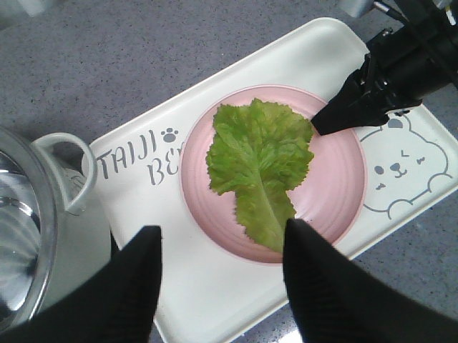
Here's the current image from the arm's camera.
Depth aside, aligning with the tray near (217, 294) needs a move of 0 millimetres to the left and 191 millimetres down.
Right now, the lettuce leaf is 272 millimetres from the gripper tips.
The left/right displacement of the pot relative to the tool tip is 118 millimetres to the left.
